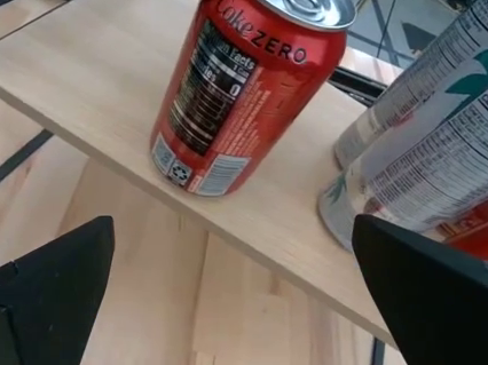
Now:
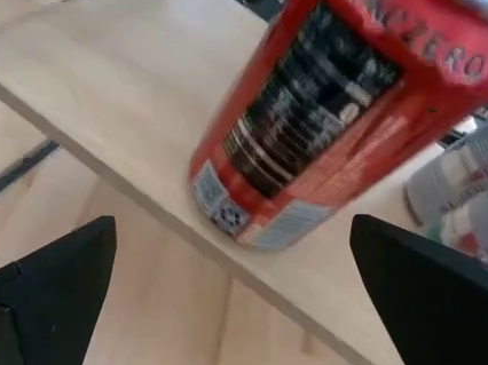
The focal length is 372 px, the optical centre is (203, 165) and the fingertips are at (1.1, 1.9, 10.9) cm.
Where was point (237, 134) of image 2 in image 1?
[175, 112]
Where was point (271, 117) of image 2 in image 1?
[192, 98]
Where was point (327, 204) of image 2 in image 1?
[243, 155]
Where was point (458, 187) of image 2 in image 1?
[367, 141]
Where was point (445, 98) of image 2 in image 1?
[289, 76]
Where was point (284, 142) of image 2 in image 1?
[202, 114]
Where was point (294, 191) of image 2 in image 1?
[216, 148]
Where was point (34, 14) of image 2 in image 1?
[26, 26]
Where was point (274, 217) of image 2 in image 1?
[208, 169]
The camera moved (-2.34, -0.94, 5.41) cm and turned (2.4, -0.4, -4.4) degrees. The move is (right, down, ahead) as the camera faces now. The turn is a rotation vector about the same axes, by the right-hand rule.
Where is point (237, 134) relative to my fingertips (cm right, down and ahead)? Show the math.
In image 1: (175, 112)
Lens distortion: small
Corrected for the turn = (175, 112) rotated by (-2.4, 0.4, 4.4) degrees = (181, 126)
Shift in x = 181 − 237 = -56 px
Pixels from centre = 181 − 203 = -22 px
Depth = (focal length × move right − pixels from centre × move ahead) / shift = (372 × (-2.34) − (-22) × 5.41) / (-56) = (-870.48 − (-119.02)) / (-56) = -751.46 / (-56) = 13.4 cm
Right of the camera = (x − centre x) × depth / focal length = (237 − 203) × 13.4 / 372 = 1.2 cm
Down from the camera = (y − centre y) × depth / focal length = (134 − 165) × 13.4 / 372 = -1.1 cm
Offset = (right, down, depth) − fingertips = (1.2, -1.1, 13.4) − (1.1, 1.9, 10.9) = (0.1, -3.0, 2.5) cm
Between the fingers? no
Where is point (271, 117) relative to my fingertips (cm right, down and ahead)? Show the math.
In image 1: (192, 98)
Lens distortion: small
Corrected for the turn = (192, 98) rotated by (-2.4, 0.4, 4.4) degrees = (199, 113)
Shift in x = 199 − 271 = -72 px
Pixels from centre = 199 − 203 = -4 px
Depth = (focal length × move right − pixels from centre × move ahead) / shift = (372 × (-2.34) − (-4) × 5.41) / (-72) = (-870.48 − (-21.64)) / (-72) = -848.84 / (-72) = 11.8 cm
Right of the camera = (x − centre x) × depth / focal length = (271 − 203) × 11.8 / 372 = 2.2 cm
Down from the camera = (y − centre y) × depth / focal length = (117 − 165) × 11.8 / 372 = -1.5 cm
Offset = (right, down, depth) − fingertips = (2.2, -1.5, 11.8) − (1.1, 1.9, 10.9) = (1.1, -3.4, 0.9) cm
Between the fingers? no
